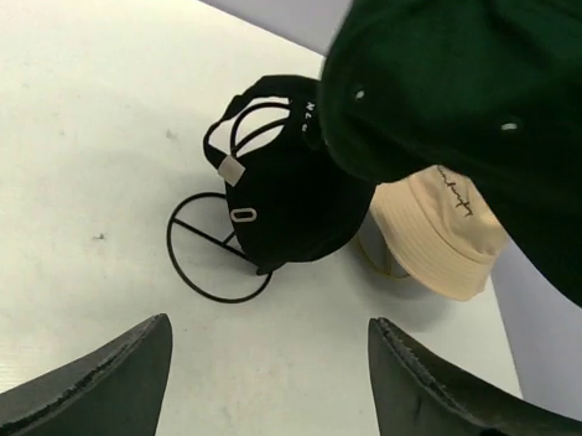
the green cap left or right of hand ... right
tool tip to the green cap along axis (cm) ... 7.1
